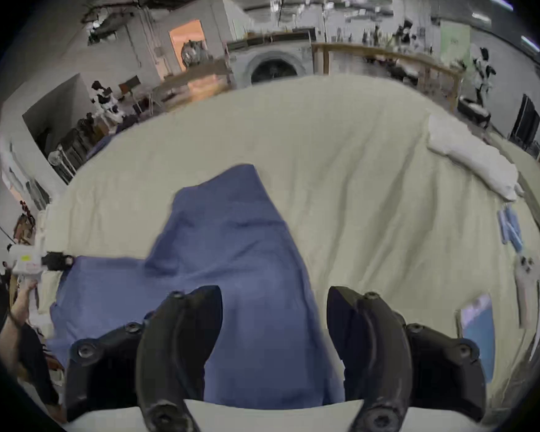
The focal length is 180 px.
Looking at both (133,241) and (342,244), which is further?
(133,241)

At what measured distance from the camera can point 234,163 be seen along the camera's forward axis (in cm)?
31.0

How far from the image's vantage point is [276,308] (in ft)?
0.54

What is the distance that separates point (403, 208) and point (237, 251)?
9.03 inches

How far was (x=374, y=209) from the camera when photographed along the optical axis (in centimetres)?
20.5

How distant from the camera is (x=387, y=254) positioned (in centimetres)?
17.0

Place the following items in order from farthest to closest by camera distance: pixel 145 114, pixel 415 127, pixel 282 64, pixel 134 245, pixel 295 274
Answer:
1. pixel 145 114
2. pixel 282 64
3. pixel 415 127
4. pixel 134 245
5. pixel 295 274

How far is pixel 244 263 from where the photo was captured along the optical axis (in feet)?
0.67

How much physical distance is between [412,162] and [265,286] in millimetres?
315

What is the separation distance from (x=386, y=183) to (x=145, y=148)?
0.68m

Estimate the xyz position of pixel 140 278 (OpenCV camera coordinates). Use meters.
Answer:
(-0.202, 0.098, 0.214)

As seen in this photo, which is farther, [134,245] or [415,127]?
[415,127]

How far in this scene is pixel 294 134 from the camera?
33.2cm

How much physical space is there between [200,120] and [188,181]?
31.8 centimetres

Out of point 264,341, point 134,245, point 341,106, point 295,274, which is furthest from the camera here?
point 341,106

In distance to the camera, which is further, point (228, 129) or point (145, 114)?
point (145, 114)

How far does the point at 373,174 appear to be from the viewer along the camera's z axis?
236 millimetres

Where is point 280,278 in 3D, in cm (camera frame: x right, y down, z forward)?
(1.1, 6.7, 18.1)

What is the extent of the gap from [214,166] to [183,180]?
2.73 inches

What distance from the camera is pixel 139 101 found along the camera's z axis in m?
3.40

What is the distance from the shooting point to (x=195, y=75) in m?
1.04

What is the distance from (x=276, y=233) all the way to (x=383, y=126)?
0.35 meters

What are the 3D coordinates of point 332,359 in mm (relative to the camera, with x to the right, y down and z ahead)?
(59, 139, 125)
